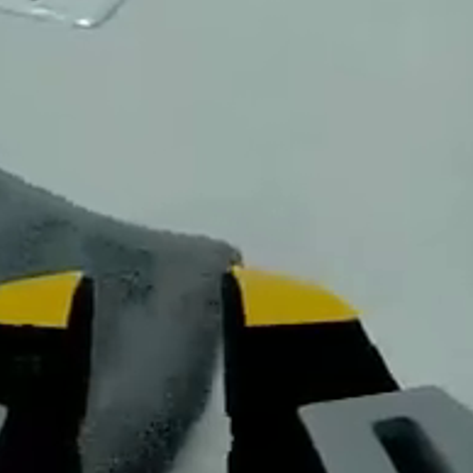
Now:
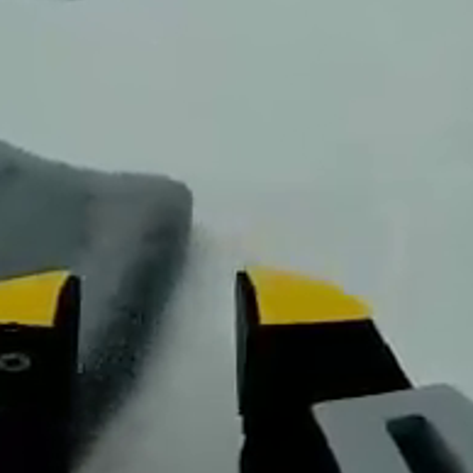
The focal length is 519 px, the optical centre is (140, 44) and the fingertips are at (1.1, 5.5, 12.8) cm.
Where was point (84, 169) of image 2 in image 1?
[130, 224]
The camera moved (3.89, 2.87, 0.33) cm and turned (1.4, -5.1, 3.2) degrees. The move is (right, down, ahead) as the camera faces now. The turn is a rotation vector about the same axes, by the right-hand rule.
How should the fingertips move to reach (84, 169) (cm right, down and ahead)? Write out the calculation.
Same point in image 1: (130, 224)
Lens distortion: small
Corrected for the turn = (130, 224) rotated by (-1.4, 5.1, -3.2) degrees = (187, 238)
Shift in x = 187 − 84 = 103 px
Pixels from centre = 187 − 140 = 47 px
Depth = (focal length × move right − pixels from centre × move ahead) ÷ shift = (519 × 3.89 − 47 × 0.33) ÷ 103 = (2018.91 − 15.51) ÷ 103 = 2003.4 ÷ 103 = 19.5 cm
Right of the camera ≈ -2.2 cm
Down from the camera ≈ 4.8 cm
Offset = (right, down, depth) − fingertips = (-2.2, 4.8, 19.5) − (1.1, 5.5, 12.8) = (-3.3, -0.7, 6.7) cm
Between the fingers? no
